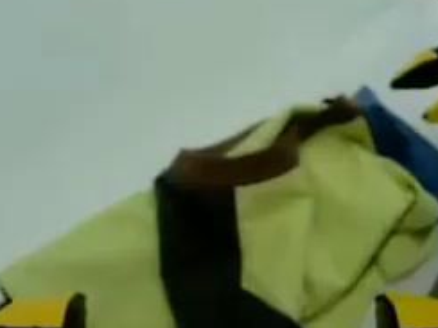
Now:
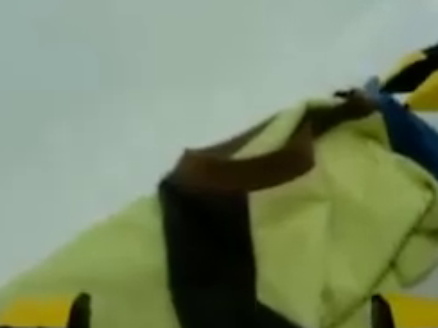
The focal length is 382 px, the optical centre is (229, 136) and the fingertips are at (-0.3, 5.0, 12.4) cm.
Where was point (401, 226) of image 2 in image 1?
[382, 224]
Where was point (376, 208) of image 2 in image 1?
[358, 206]
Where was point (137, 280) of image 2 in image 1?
[131, 267]
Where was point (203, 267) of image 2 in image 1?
[192, 257]
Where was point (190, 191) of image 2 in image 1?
[184, 187]
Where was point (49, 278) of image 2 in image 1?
[50, 263]
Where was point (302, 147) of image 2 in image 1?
[287, 148]
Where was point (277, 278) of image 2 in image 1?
[261, 268]
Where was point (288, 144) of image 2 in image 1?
[274, 144]
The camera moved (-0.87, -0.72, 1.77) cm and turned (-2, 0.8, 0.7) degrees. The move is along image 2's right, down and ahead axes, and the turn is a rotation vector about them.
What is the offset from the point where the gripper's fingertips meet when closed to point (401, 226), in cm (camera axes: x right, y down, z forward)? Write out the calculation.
Same point in image 1: (382, 224)
Lens distortion: too large to triangulate
Depth ≈ 20.8 cm
Right of the camera ≈ 10.3 cm
Down from the camera ≈ 5.4 cm
Offset = (right, down, depth) - fingertips = (10.3, 5.4, 20.8) - (-0.3, 5.0, 12.4) = (10.6, 0.4, 8.4) cm
If I closed now, would that point be between the fingertips? no
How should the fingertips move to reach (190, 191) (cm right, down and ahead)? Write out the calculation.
Same point in image 1: (184, 187)
Lens distortion: small
With the camera's turn undone = (184, 187) rotated by (2, -0.8, -0.7) degrees = (179, 174)
Shift in y = 174 - 191 = -17 px
Pixels from centre = 174 - 136 = 38 px
Depth = (focal length * move down - pixels from centre * move ahead) / shift = (382 * (-0.72) - 38 * 1.77) / (-17) = (-275.04 - 67.26) / (-17) = -342.3 / (-17) = 20.1 cm
Right of the camera = (x - centre x) * depth / focal length = (190 - 229) * 20.1 / 382 = -2.1 cm
Down from the camera = (y - centre y) * depth / focal length = (191 - 136) * 20.1 / 382 = 2.9 cm
Offset = (right, down, depth) - fingertips = (-2.1, 2.9, 20.1) - (-0.3, 5.0, 12.4) = (-1.8, -2.1, 7.7) cm
If I closed now, would that point be between the fingertips? no
